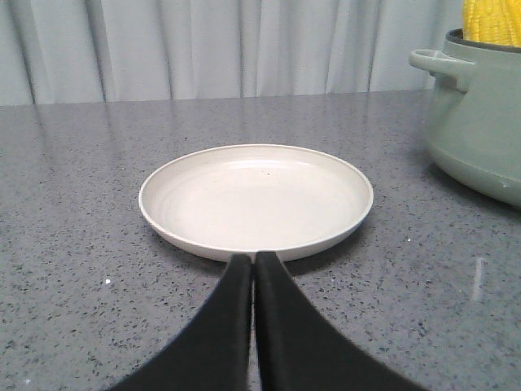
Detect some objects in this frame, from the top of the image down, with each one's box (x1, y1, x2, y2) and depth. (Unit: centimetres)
1. yellow corn: [462, 0, 521, 46]; 36.9 cm
2. green pot: [409, 29, 521, 207]; 33.7 cm
3. white shallow bowl: [138, 144, 374, 261]; 36.2 cm

